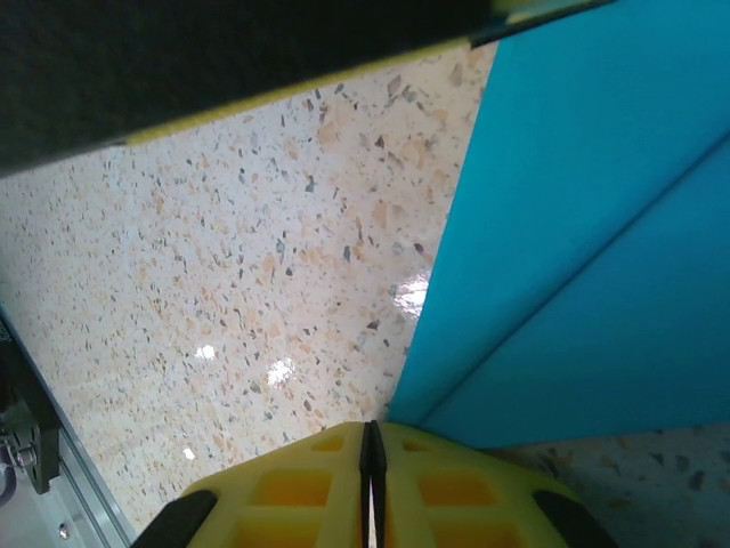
Query: How far away from the viewer does the spot at (267, 379) sit?
Result: Roughly 11.7 cm.
Query: Farther one, the spot at (232, 465) or the spot at (459, 524)?
Result: The spot at (232, 465).
Query: What's the camera's distance to the spot at (443, 159)?
Result: Roughly 7.4 cm.
Query: Is the distance from the camera to the spot at (590, 331) greater than the distance to the spot at (96, 383)? Reply YES or NO.
Result: NO.
Query: what depth is the spot at (237, 482) at
Result: Roughly 6.5 cm.
